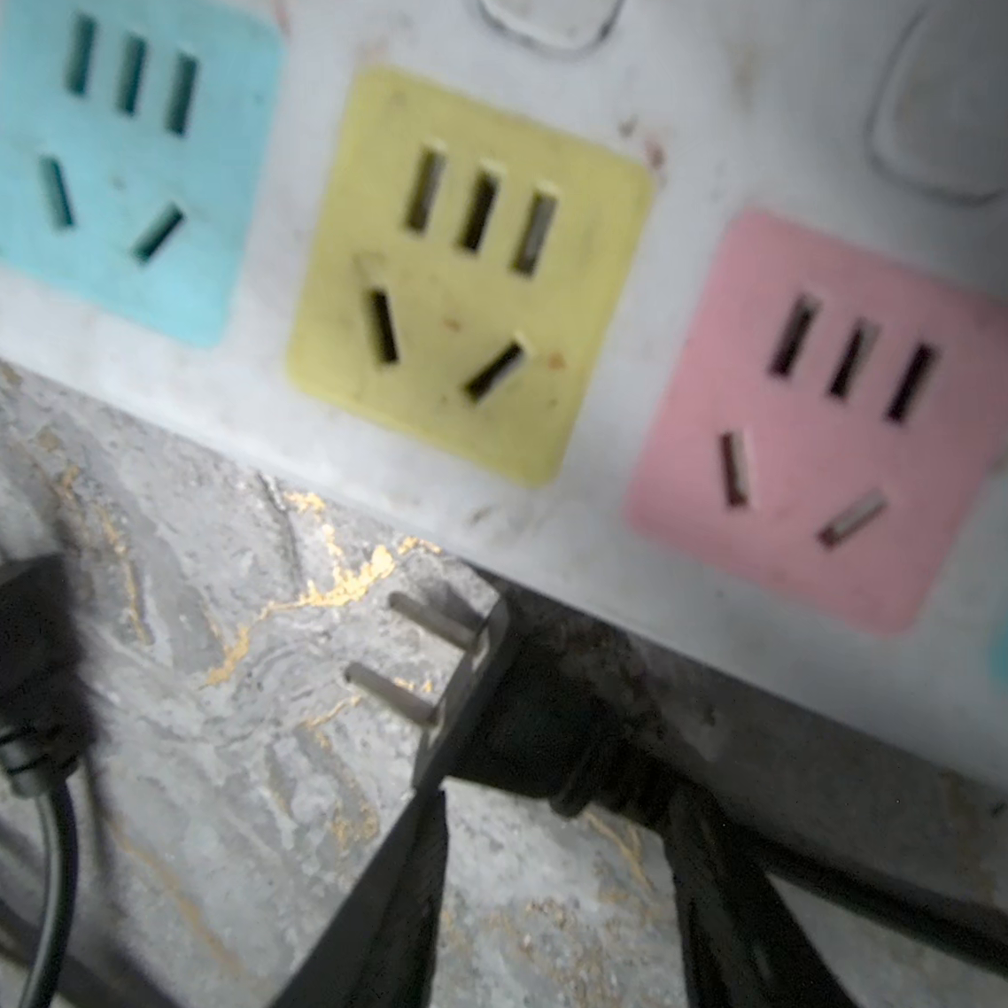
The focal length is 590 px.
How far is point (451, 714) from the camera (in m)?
0.092
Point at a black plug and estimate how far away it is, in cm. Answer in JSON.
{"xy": [521, 695], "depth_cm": 9.1}
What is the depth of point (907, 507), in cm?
6.3
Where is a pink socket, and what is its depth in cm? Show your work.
Position in the image: (835, 416)
Edges: (678, 361), (981, 488)
Size in the image = √((981 - 678)² + (488 - 361)²) = 329 px
Actual size ≈ 3.3 cm
Distance = focal length × actual size / size in the image = 590 × 3.3 / 329 = 5.9 cm
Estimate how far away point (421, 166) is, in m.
0.063
